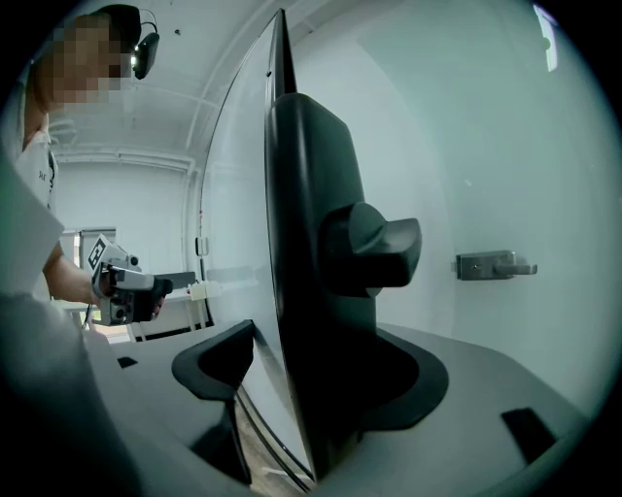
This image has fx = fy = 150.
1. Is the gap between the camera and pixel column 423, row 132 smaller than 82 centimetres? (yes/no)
Yes.
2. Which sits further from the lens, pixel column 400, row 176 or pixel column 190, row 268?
Pixel column 190, row 268.
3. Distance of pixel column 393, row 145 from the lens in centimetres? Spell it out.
Forty-two centimetres.
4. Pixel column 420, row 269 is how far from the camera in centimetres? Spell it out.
Thirty-nine centimetres.
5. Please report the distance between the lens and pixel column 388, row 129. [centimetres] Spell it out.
Forty-two centimetres.
